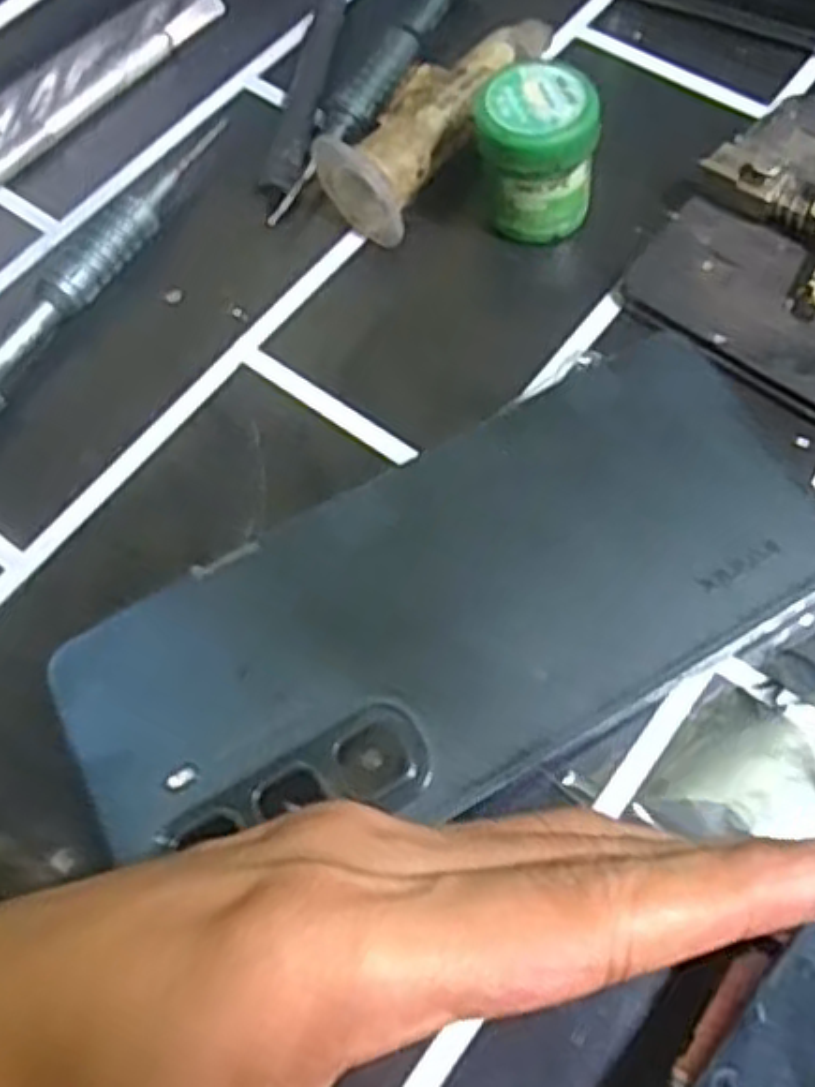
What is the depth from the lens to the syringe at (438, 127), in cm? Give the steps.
Edge pixels: (530, 18), (361, 237)
Physical span across the view ≈ 7.9 cm
Apparent span = √((530 − 361)² + (237 − 18)²) = 277 px
Focal length ≈ 1130 px
Depth = focal length × physical span / apparent span = 1130 × 7.9 / 277 = 32.2 cm
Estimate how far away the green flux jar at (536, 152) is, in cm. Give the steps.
Edge pixels: (536, 59), (536, 245)
Physical span across the view ≈ 4.9 cm
Apparent span = 245 − 59 = 186 px
Depth = focal length × physical span / apparent span = 1130 × 4.9 / 186 = 29.8 cm
